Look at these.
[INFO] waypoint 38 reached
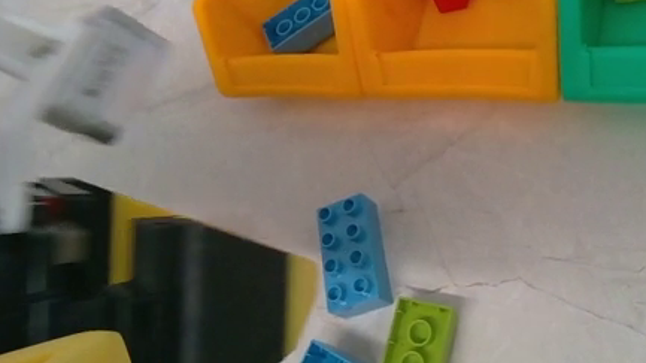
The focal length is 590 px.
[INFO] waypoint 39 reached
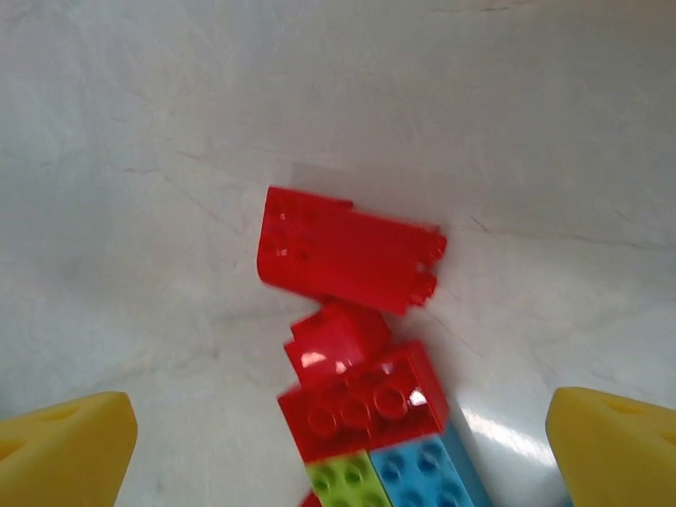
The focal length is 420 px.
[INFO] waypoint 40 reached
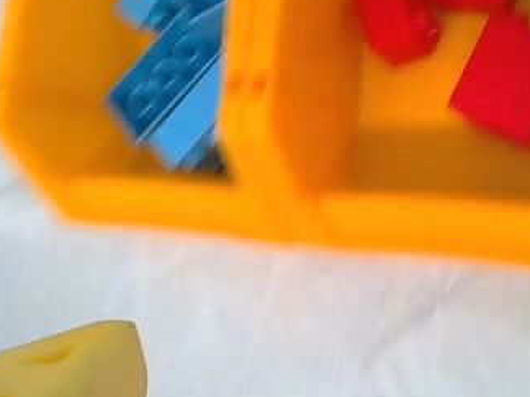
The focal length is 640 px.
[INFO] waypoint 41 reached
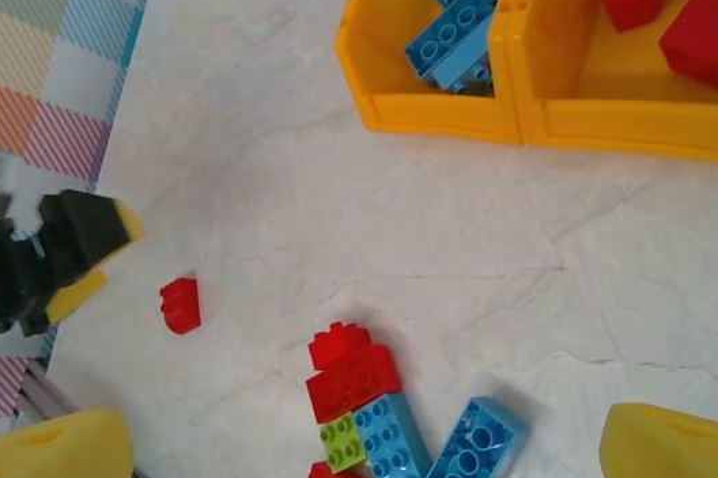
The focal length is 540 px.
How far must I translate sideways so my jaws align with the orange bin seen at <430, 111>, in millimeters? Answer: right 44
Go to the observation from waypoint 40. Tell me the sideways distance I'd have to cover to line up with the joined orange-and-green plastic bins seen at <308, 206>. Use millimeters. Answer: left 17
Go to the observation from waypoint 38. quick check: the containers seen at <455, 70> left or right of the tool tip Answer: right
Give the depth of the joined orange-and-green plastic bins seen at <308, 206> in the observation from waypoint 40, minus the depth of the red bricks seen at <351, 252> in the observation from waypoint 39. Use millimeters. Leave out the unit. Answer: 84
